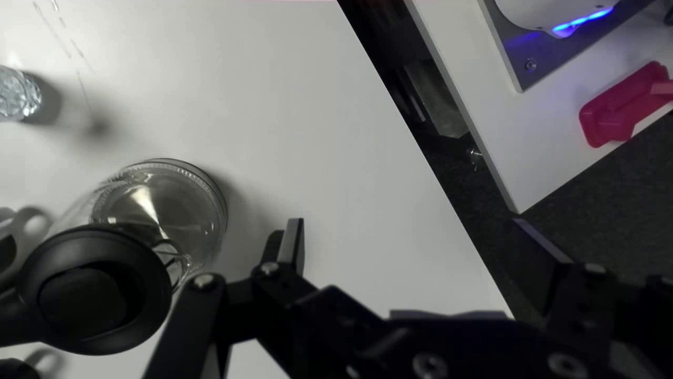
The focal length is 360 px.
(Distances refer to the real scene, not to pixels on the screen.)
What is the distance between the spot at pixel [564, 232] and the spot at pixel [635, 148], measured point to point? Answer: Roughly 0.471 metres in a straight line.
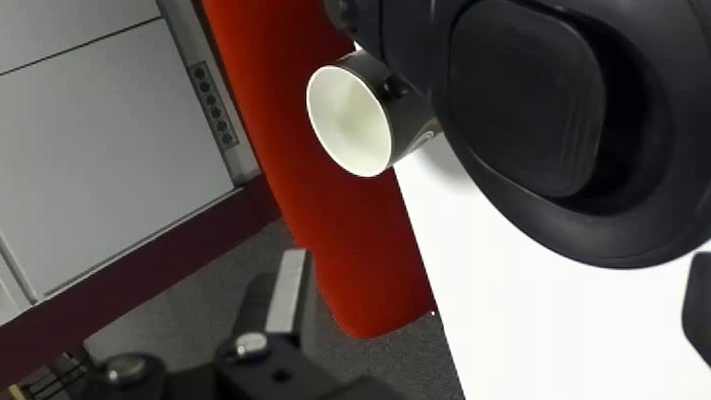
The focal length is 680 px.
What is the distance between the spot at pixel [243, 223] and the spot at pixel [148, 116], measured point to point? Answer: Roughly 0.480 metres in a straight line.
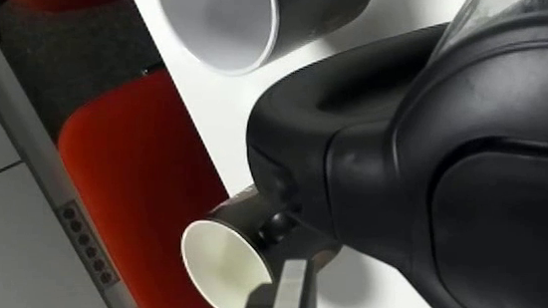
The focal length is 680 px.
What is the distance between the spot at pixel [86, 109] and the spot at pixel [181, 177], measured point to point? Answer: Roughly 0.111 metres in a straight line.
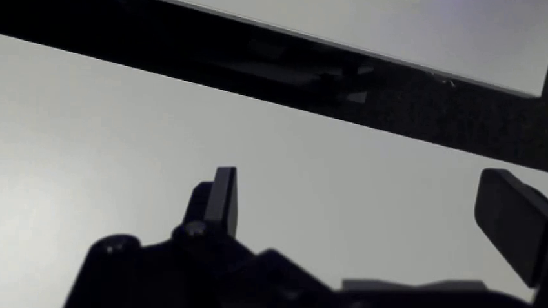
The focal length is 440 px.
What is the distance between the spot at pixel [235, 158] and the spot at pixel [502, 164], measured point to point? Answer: Roughly 0.320 metres in a straight line.
